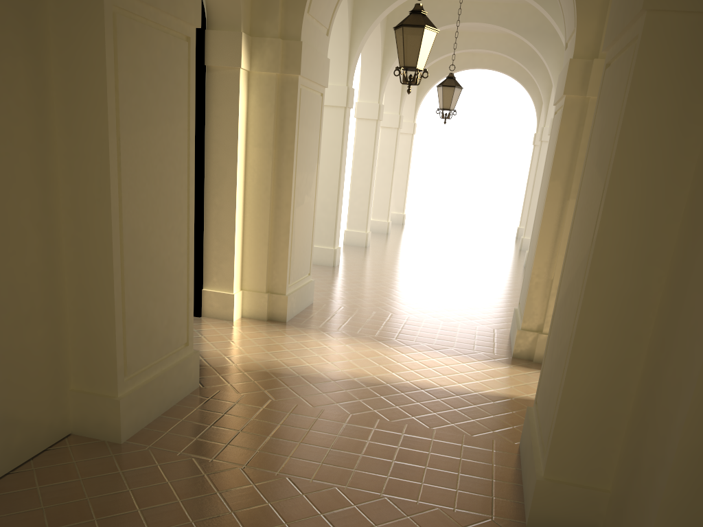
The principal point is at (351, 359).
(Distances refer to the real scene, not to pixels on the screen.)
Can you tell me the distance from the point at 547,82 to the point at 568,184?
43.3 ft

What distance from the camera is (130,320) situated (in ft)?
17.2

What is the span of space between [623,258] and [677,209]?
0.42 meters

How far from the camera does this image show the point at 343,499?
4.81 metres

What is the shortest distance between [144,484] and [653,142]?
171 inches

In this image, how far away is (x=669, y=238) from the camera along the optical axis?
3896 mm

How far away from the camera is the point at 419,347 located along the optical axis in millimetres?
8880

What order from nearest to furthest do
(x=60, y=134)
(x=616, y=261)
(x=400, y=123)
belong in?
(x=616, y=261), (x=60, y=134), (x=400, y=123)

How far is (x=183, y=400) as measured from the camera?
20.8 feet

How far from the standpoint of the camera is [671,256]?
155 inches

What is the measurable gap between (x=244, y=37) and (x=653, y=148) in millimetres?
6187

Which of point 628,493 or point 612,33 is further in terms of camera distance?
point 612,33

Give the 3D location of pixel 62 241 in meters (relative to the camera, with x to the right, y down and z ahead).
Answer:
(-2.35, -0.96, 4.89)

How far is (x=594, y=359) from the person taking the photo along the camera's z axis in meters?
4.23

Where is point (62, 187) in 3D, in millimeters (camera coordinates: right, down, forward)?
(-2292, -1361, 4762)

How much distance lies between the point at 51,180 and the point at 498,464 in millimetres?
4496

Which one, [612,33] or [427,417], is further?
[427,417]

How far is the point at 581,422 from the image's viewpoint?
439 centimetres

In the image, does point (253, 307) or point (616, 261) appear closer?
point (616, 261)

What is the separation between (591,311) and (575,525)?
5.42 ft

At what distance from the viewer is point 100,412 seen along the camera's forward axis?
5.27 m

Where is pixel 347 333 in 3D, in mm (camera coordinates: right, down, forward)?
(-58, -391, 9211)

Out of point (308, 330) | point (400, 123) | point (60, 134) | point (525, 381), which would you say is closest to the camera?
point (60, 134)
